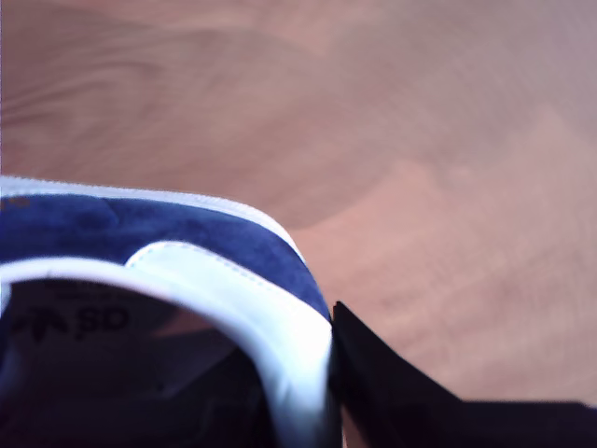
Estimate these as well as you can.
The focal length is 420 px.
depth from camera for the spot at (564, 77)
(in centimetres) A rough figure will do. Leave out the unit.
22
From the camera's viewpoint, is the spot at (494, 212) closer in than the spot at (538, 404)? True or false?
False.
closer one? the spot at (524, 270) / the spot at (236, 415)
spot at (236, 415)
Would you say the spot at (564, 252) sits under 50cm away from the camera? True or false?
True.
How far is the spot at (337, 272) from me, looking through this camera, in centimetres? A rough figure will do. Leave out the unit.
25
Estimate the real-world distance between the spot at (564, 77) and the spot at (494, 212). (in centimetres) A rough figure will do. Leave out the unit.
8
